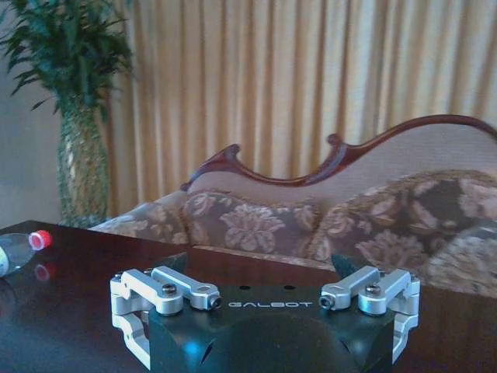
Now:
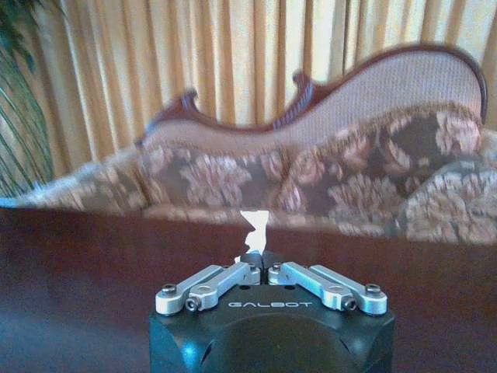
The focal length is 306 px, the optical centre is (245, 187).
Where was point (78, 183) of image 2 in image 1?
[133, 218]
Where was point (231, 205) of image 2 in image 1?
[264, 251]
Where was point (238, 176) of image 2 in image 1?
[272, 225]
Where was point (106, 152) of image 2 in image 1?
[152, 194]
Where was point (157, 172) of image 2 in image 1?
[199, 216]
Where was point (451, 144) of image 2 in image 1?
[476, 210]
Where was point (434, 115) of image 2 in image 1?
[459, 181]
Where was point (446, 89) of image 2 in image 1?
[470, 159]
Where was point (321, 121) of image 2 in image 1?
[351, 180]
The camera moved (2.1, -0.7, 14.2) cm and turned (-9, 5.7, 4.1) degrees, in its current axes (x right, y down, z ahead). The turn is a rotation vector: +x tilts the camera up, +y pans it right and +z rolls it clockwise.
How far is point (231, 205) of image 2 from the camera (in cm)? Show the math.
Same point in image 1: (264, 251)
Lens distortion: small
Corrected for the turn = (264, 251) rotated by (9, -5.7, -4.1) degrees = (236, 202)
Disparity in x = 236 - 231 = 5 px, too small to triangulate
Depth by eye ~ 136.5 cm
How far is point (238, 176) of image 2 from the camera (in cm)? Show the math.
Same point in image 1: (272, 225)
Lens distortion: small
Corrected for the turn = (272, 225) rotated by (9, -5.7, -4.1) degrees = (242, 176)
Disparity in x = 242 - 238 = 4 px, too small to triangulate
Depth by eye ~ 136.6 cm
